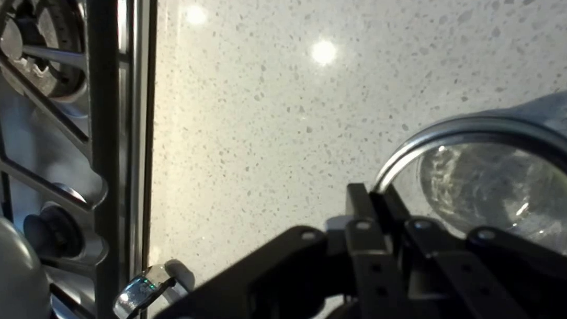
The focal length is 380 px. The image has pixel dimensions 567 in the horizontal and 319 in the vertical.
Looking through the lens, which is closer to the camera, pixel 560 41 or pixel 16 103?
pixel 560 41

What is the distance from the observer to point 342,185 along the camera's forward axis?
0.252 m

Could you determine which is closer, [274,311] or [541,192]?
[274,311]

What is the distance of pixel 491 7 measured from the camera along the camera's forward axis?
0.606ft

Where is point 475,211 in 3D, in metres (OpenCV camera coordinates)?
(0.108, 0.029, 0.211)

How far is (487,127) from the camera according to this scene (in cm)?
15.3

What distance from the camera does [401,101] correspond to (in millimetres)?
218

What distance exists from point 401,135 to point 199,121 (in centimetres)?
15.3

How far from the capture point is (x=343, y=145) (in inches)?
9.59

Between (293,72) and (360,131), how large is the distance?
5.7 cm

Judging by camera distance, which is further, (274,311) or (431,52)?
(431,52)

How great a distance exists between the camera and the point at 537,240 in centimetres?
20.0

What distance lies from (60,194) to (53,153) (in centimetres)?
14.5

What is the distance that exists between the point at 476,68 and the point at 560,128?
1.96 inches

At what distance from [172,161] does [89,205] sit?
0.085 metres

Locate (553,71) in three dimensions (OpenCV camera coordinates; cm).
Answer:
(12.9, -4.2, 17.9)

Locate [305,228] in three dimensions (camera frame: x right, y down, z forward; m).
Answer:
(0.007, 0.022, 0.123)

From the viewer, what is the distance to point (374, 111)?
0.227 meters

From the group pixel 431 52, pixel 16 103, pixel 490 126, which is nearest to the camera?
pixel 490 126

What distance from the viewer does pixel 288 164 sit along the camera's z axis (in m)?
0.268

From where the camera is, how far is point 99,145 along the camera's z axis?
0.301 metres

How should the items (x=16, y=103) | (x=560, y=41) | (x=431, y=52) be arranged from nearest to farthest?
(x=560, y=41) → (x=431, y=52) → (x=16, y=103)
